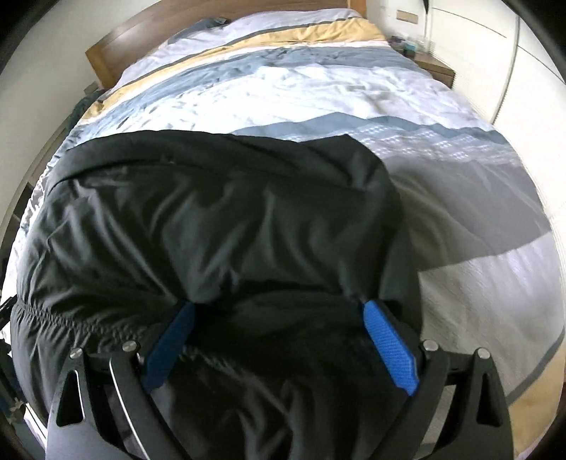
- the spot at 334,160 z-depth: 16 centimetres
- the spot at 280,235 z-depth: 12 centimetres
- the spot at 382,342 z-depth: 9 centimetres
- the spot at 128,306 z-depth: 11 centimetres
- the spot at 328,372 z-depth: 10 centimetres
